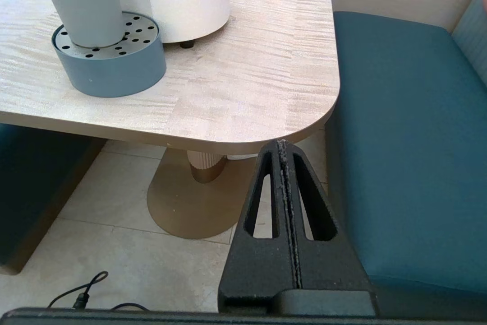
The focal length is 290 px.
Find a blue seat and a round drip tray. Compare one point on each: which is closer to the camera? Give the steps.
Blue seat: pixel (435, 168), depth ≈ 64.2 cm
Round drip tray: pixel (114, 70), depth ≈ 34.9 cm
Depths: 34.9 < 64.2
Answer: round drip tray
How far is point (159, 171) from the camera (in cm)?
106.8
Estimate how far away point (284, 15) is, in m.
0.58
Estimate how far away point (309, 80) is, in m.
0.44
